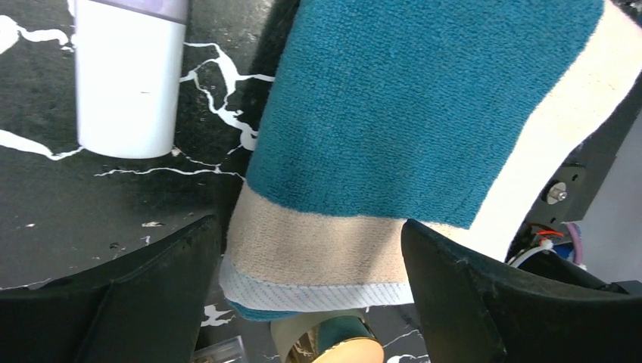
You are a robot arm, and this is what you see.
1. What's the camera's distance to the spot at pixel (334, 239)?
144 mm from the camera.
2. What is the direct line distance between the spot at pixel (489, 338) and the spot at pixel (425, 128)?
That's roughly 88 mm.
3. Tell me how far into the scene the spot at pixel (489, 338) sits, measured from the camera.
It's about 75 mm away.
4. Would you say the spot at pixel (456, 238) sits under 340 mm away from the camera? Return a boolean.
true
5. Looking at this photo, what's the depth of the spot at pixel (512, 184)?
Estimated at 177 mm.
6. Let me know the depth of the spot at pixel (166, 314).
Depth: 96 mm.
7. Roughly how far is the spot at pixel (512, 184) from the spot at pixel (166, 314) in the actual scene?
Around 176 mm, point to point.
